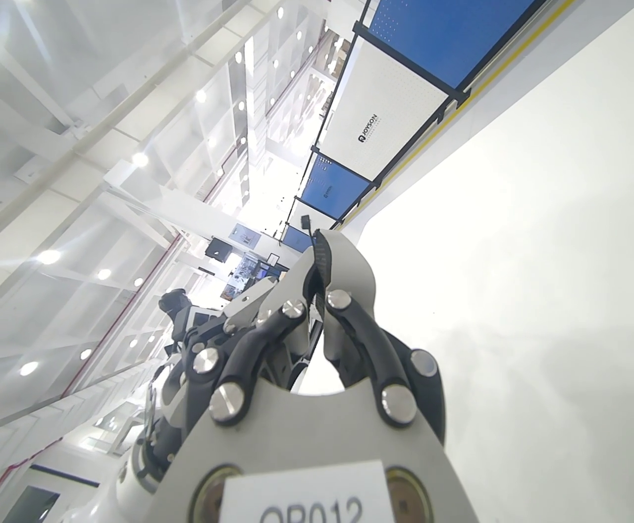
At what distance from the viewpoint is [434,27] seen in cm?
168.8

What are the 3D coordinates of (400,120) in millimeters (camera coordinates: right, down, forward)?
(847, -1355, 2380)

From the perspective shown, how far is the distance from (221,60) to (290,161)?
10.202ft

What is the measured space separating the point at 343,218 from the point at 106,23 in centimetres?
557.5

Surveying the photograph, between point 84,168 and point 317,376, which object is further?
point 84,168

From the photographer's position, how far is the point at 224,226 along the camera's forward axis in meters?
5.239

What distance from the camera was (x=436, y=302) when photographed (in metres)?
0.277

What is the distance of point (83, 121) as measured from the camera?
4.343 meters

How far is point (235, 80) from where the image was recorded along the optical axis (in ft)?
20.615

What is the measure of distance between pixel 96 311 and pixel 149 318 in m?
1.369

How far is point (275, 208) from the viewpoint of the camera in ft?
24.247

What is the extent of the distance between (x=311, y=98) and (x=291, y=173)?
2672 mm

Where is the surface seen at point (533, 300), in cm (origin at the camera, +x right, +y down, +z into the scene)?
(17.1, 4.2, 18.0)

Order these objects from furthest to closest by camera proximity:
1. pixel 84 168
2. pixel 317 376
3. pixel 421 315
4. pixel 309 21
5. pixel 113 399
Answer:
1. pixel 309 21
2. pixel 113 399
3. pixel 84 168
4. pixel 317 376
5. pixel 421 315

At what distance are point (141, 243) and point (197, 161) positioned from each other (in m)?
2.852

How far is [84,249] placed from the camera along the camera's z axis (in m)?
4.998

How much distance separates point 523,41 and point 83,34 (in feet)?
21.029

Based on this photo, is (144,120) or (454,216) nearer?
(454,216)

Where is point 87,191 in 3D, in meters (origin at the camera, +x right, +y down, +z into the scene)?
(-4.512, -1.080, 4.219)

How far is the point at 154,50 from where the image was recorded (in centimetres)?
472.5

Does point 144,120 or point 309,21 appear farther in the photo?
point 309,21

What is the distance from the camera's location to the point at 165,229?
6574 mm

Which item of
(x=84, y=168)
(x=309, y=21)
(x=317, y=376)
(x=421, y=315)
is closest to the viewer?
(x=421, y=315)
